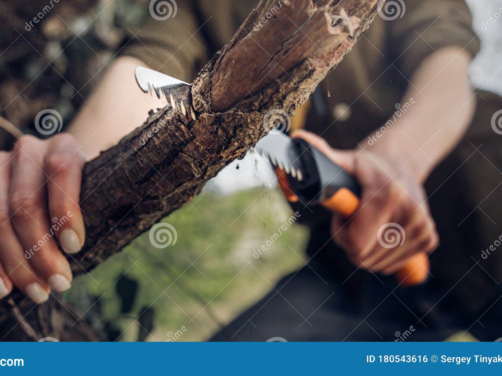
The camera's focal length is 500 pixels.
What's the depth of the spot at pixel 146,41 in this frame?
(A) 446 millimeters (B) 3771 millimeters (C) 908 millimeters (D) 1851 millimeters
A
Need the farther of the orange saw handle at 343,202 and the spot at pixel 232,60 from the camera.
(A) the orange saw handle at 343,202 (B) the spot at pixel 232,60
A
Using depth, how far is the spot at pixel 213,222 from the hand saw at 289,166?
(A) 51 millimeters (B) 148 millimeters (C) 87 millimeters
C
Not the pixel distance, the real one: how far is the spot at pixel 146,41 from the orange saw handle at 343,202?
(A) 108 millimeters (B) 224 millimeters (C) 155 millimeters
B
